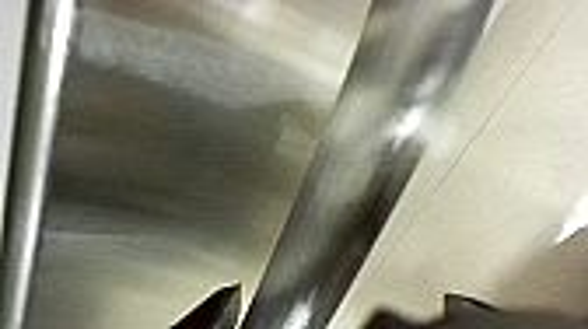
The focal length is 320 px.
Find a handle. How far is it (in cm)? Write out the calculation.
Location: (369, 166)
Opposite edges: (320, 144), (404, 178)
Size in pixels = sqrt((404 - 320)^2 + (178 - 144)^2) = 91 px
Real size ≈ 4.3 cm
Distance from the camera = focal length * real size / size in pixels = 320 * 4.3 / 91 = 15.1 cm
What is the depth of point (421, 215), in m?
0.827
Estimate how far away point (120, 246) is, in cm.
21.1
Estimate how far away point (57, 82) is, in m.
0.139
